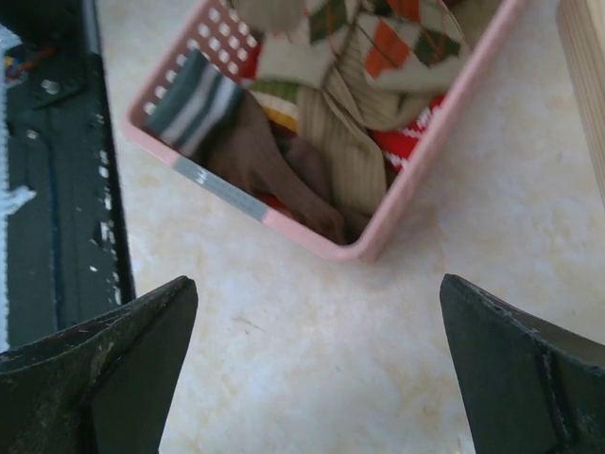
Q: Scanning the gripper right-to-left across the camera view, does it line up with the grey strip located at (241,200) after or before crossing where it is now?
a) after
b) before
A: a
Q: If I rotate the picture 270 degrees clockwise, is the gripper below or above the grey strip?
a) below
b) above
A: b
